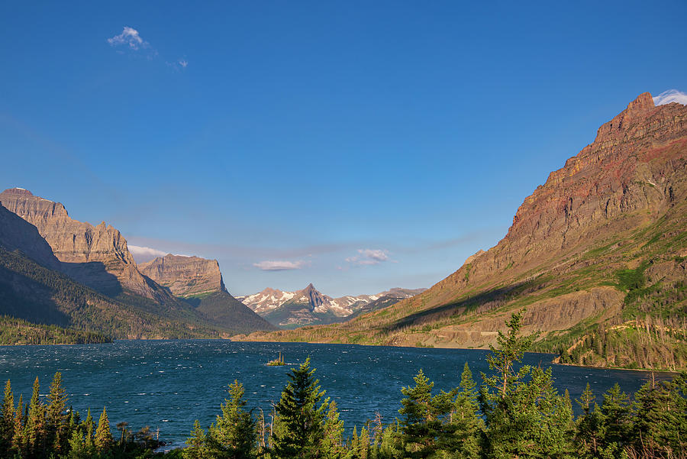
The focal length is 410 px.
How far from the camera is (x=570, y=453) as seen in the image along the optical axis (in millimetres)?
41625

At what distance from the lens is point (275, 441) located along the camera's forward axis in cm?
3669

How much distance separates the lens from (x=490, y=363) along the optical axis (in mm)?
33594

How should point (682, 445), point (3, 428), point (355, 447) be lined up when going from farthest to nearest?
1. point (3, 428)
2. point (355, 447)
3. point (682, 445)

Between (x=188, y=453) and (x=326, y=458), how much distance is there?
28.6m

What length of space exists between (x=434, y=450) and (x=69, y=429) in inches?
2934

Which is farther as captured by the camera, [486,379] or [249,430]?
[249,430]

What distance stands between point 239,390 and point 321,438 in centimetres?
2031

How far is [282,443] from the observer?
119 feet

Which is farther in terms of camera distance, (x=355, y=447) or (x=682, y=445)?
(x=355, y=447)

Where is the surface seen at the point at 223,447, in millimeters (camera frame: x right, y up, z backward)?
(-14786, -26849, -49969)

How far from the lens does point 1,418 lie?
73.6 metres

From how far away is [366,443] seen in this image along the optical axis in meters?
69.3

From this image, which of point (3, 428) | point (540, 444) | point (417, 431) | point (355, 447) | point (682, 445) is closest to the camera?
point (540, 444)

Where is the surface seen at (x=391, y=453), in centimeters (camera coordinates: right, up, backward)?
(625, -2931, -5325)

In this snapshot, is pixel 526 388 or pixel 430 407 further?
pixel 430 407

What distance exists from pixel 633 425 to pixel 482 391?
38.8 meters

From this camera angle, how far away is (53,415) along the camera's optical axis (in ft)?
256

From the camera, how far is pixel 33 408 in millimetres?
75312

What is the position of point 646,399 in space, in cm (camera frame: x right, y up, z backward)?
(4225, -2366, -5672)

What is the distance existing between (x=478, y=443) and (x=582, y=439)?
39373mm

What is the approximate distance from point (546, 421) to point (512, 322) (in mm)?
7861

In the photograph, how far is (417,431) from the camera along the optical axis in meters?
37.6
